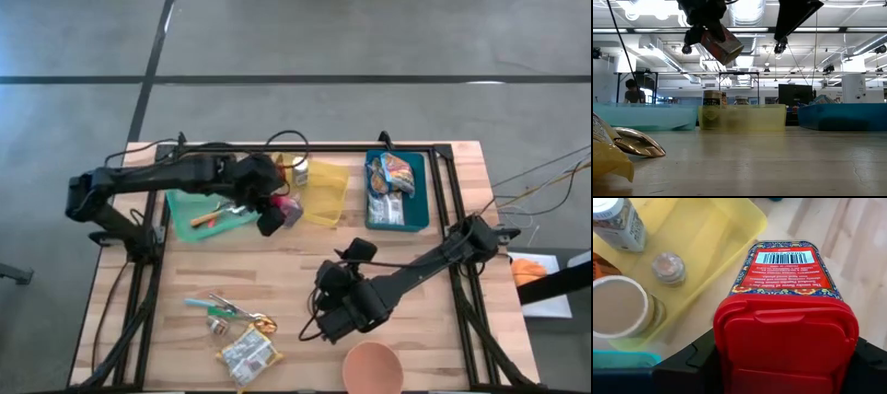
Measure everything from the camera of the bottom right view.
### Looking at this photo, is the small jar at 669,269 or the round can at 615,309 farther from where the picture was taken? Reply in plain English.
The small jar, I'd say.

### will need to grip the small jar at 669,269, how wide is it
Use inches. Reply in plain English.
Looks like 1.5 inches.

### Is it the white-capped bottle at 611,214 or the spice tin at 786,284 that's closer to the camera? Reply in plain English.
The spice tin, by the look of it.

